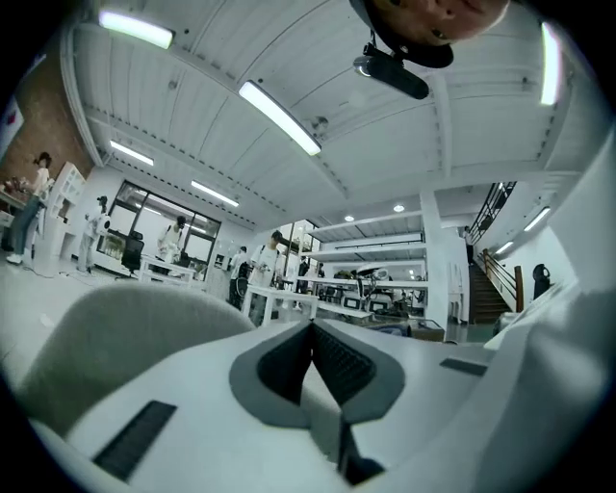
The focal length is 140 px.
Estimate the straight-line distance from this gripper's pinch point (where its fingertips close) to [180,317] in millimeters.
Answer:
193

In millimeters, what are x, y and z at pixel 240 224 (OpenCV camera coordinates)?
(-2386, -874, 4805)

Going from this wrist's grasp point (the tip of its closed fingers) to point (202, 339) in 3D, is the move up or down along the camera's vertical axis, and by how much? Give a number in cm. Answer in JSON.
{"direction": "down", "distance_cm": 7.2}

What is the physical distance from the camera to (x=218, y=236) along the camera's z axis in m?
4.28

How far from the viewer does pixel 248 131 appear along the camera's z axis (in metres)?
1.76

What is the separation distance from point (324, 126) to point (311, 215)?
2.40 m

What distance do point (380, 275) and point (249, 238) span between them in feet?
15.05

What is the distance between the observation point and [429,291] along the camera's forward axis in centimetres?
120.3

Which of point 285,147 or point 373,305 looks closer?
point 373,305

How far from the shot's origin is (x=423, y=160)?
1.69 metres

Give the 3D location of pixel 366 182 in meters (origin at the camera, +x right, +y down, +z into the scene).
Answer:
(1.104, -1.276, 2.505)

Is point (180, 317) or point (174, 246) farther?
point (174, 246)

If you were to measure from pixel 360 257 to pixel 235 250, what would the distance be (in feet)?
12.64

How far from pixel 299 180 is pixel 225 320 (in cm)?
300.5

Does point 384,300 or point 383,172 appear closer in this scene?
point 384,300

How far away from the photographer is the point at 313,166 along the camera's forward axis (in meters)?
2.13

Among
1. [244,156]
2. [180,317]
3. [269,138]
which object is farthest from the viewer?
[244,156]

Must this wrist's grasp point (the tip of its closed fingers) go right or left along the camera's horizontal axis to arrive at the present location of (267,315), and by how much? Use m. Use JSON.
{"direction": "left", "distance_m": 0.439}

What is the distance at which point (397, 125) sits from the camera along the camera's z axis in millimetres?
1339

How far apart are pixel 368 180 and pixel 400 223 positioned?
1.15m

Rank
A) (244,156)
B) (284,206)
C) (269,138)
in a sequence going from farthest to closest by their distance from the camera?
1. (284,206)
2. (244,156)
3. (269,138)

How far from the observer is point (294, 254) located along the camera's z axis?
7036 mm

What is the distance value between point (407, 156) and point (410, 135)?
376mm

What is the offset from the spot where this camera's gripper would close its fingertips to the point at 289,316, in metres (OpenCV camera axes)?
(-0.318, 1.051, 2.158)

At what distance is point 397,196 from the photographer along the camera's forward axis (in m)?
2.24

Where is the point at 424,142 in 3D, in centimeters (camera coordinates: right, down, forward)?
(162.4, -148.4, 141.8)

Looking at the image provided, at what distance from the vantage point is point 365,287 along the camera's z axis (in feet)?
5.50
